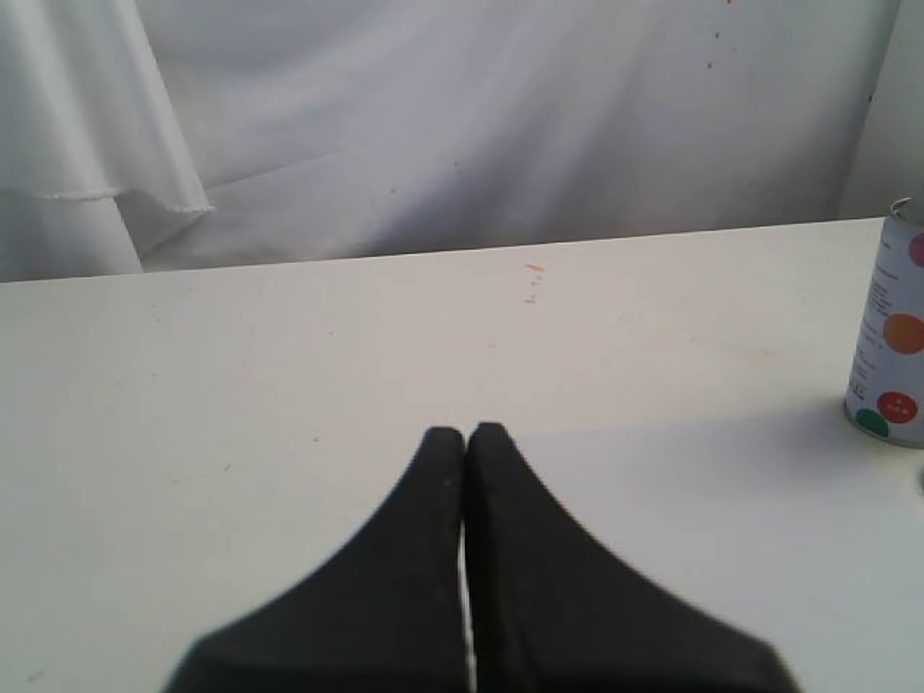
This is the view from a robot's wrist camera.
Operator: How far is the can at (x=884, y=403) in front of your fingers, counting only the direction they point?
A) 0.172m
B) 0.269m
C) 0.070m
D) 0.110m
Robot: B
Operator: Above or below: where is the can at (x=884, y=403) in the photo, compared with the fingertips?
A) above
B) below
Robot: A
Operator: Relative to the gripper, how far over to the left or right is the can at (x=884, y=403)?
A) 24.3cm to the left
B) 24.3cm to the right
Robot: B
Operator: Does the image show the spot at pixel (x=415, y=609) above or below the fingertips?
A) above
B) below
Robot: B
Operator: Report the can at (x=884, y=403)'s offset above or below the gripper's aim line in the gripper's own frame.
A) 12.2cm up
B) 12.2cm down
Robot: B
